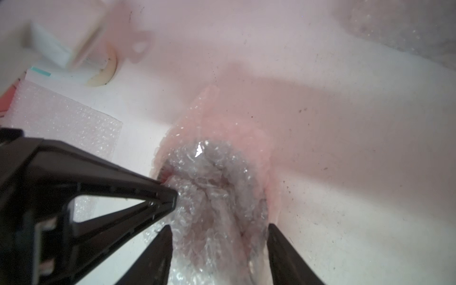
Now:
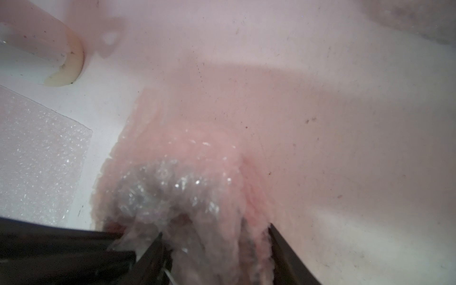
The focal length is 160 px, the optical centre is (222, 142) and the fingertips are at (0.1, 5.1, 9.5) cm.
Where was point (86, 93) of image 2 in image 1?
[118, 92]
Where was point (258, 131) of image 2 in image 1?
[261, 119]
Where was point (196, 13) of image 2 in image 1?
[212, 28]
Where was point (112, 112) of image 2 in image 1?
[140, 107]
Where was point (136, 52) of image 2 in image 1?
[161, 59]
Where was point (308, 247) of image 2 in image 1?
[301, 209]
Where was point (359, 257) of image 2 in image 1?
[341, 215]
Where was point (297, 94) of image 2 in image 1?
[292, 90]
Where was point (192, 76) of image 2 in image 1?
[208, 78]
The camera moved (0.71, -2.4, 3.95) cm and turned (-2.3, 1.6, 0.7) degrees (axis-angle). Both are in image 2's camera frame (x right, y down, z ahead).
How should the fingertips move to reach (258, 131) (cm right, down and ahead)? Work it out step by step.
Same point in image 1: (261, 119)
Lens distortion: small, but non-square pixels can throw off triangulation
Depth by eye ≈ 15.4 cm
Right of the camera = (x − centre x) × depth / focal length = (258 − 222) × 15.4 / 160 = 3.5 cm
Down from the camera = (y − centre y) × depth / focal length = (131 − 142) × 15.4 / 160 = -1.1 cm
Offset = (right, down, depth) − fingertips = (3.5, -1.1, 15.4) − (0.1, 5.1, 9.5) = (3.4, -6.2, 5.9) cm
Would the fingertips close on that exact spot? no
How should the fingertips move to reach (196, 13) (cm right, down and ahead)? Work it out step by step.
Same point in image 1: (212, 28)
Lens distortion: small
Corrected for the turn = (212, 28) rotated by (2.3, -1.6, -0.7) degrees = (206, 18)
Disparity in x = 206 − 196 = 10 px
Pixels from centre = 206 − 222 = -16 px
Depth = (focal length × move right − pixels from centre × move ahead) / disparity = (160 × 0.71 − (-16) × 3.95) / 10 = (113.6 − (-63.2)) / 10 = 176.8 / 10 = 17.7 cm
Right of the camera ≈ -2.9 cm
Down from the camera ≈ -13.3 cm
Offset = (right, down, depth) − fingertips = (-2.9, -13.3, 17.7) − (0.1, 5.1, 9.5) = (-3.0, -18.4, 8.2) cm
Would the fingertips close on that exact spot? no
